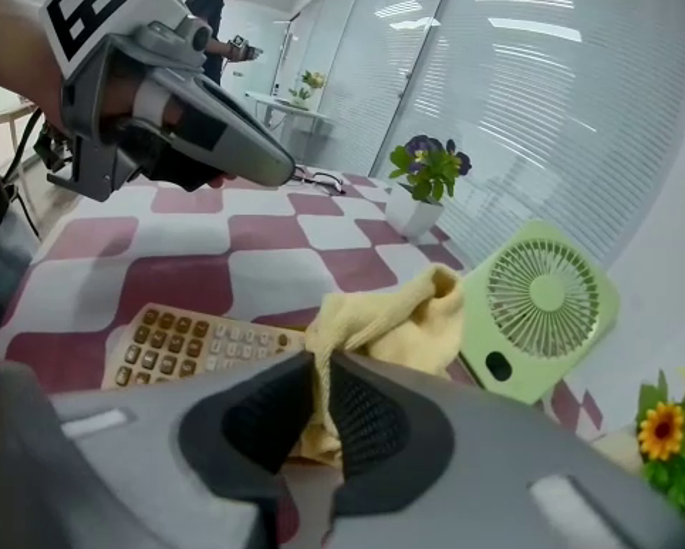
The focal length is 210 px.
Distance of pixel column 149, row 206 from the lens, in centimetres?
~17.1 cm
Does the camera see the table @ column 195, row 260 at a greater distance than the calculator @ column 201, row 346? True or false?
true
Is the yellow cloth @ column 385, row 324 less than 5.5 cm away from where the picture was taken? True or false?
false
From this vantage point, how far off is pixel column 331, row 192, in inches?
~14.2 in
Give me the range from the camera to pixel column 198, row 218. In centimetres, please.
~19.1 cm
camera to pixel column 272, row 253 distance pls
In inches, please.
~7.8 in
